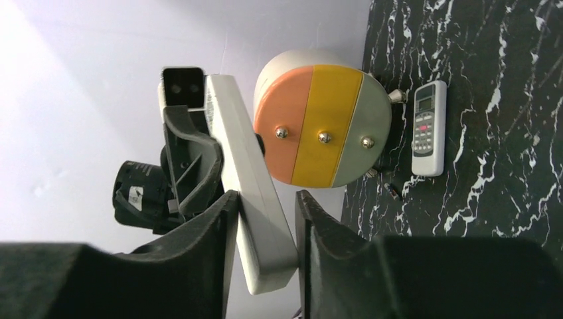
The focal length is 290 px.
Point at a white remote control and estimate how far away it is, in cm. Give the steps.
Position in the image: (429, 131)
Edge pixels: (427, 175), (430, 82)
Size in pixels = √((430 − 427)² + (175 − 82)²) = 93 px
Real size ≈ 13.2 cm
Depth = focal length × real size / size in pixels = 290 × 13.2 / 93 = 41.2 cm
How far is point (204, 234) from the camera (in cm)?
8.6
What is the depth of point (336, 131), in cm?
48.6
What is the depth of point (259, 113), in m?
0.464
